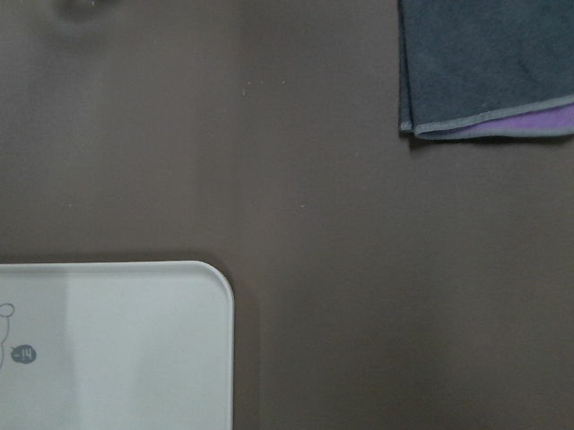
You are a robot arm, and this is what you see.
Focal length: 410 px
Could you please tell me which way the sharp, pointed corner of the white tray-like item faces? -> The visible corner of the white item is actually rounded, not sharp and pointed.
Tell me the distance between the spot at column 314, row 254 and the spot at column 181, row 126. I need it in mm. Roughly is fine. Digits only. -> 162
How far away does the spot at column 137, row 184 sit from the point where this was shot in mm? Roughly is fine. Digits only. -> 363
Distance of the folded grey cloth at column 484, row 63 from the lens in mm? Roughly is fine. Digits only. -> 284
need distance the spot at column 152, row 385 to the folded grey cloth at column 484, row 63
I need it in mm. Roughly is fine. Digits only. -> 347
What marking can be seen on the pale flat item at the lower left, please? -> Grey line drawing and small dark bubble
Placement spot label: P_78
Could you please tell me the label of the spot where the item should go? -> P_78
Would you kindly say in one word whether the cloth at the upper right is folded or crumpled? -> Folded
